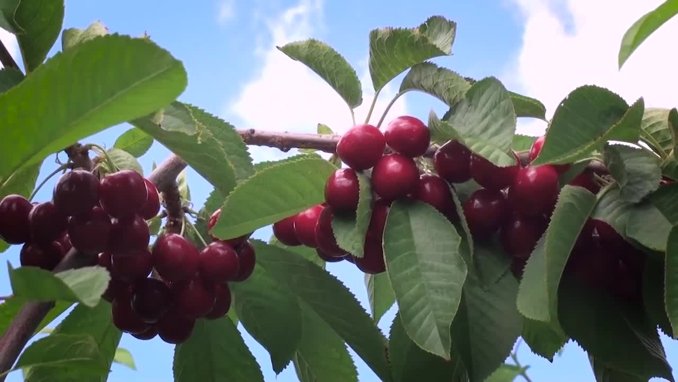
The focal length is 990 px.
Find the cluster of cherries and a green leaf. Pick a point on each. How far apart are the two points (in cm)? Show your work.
Cluster of cherries: at (384, 190), depth ≈ 49.0 cm
Green leaf: at (424, 272), depth ≈ 45.3 cm
Offset in the image plane ≈ 4.1 cm
Depth offset = 49.0 - 45.3 = 3.7 cm
Distance = √(offset in the image plane² + depth offset²) = √(4.1² + 3.7²) = 5.5 cm
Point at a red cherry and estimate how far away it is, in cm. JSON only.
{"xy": [534, 190], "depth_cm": 48.6}
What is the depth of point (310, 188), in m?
0.499
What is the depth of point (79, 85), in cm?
40.3
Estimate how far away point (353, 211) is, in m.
0.494
